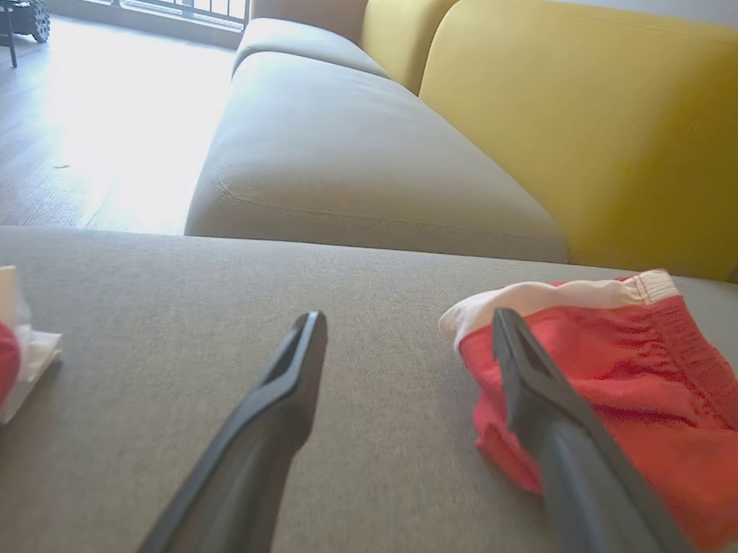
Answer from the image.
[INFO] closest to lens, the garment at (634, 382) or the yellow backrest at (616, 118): the garment
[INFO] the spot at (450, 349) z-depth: 0.29 metres
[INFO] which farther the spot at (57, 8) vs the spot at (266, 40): the spot at (57, 8)
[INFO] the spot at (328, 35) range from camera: 2.19 metres
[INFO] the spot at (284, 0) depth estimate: 2.47 metres
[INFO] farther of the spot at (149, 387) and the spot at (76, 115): the spot at (76, 115)
